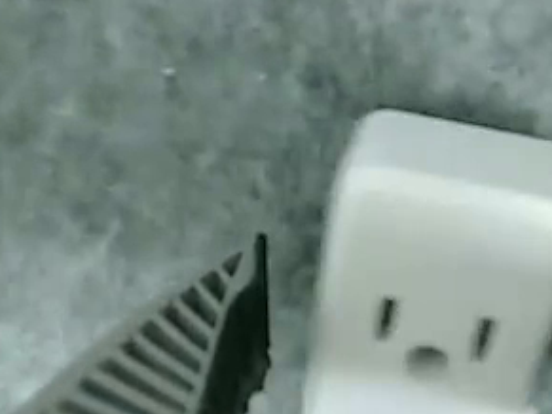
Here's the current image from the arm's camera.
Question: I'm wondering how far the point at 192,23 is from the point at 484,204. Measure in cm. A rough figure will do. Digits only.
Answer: 5

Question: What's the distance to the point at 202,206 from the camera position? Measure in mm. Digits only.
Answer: 127

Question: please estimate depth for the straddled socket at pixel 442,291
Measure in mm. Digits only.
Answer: 102

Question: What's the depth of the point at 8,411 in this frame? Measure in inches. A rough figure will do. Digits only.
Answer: 6

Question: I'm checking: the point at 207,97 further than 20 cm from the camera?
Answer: no

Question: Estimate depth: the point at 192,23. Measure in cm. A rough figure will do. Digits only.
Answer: 12

